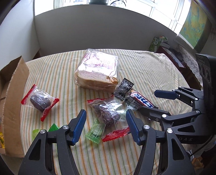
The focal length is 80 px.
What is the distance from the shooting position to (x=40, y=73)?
17.6 cm

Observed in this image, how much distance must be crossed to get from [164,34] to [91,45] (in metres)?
0.815

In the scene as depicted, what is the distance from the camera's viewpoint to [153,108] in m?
0.118

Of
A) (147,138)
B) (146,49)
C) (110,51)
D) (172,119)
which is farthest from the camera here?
(146,49)

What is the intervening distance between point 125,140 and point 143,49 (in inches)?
35.90

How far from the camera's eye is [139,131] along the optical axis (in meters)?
0.069

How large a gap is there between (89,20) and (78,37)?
168 mm

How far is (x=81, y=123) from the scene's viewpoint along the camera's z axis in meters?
0.091

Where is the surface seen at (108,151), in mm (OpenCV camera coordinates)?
(2, 102, 108)

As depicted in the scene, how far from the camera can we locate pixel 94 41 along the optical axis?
609 mm

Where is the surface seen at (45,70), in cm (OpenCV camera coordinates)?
(-17.1, -5.3, 18.3)

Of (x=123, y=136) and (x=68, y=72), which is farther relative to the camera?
(x=68, y=72)

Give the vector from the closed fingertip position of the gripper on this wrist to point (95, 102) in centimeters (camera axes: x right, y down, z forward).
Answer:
(-2.1, -1.1, 2.0)

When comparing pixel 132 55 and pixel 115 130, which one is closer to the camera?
pixel 115 130

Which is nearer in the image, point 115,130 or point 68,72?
point 115,130

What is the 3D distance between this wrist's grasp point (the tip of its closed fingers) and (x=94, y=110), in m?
0.030

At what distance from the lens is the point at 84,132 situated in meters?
0.122

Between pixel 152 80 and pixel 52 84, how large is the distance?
0.892ft

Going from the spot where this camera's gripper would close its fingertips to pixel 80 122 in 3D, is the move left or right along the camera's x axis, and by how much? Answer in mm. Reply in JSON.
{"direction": "left", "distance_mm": 30}

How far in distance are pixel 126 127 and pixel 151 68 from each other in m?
0.222

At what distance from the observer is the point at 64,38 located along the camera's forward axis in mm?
504

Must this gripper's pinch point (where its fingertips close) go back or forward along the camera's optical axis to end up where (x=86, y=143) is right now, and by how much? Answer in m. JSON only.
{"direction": "back", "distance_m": 0.019}

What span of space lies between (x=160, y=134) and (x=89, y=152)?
0.108m

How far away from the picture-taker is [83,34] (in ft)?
1.723

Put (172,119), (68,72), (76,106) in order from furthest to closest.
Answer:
(68,72) → (76,106) → (172,119)

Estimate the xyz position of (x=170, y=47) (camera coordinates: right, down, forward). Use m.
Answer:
(0.856, -0.556, 0.748)

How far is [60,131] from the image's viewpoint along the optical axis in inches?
2.56
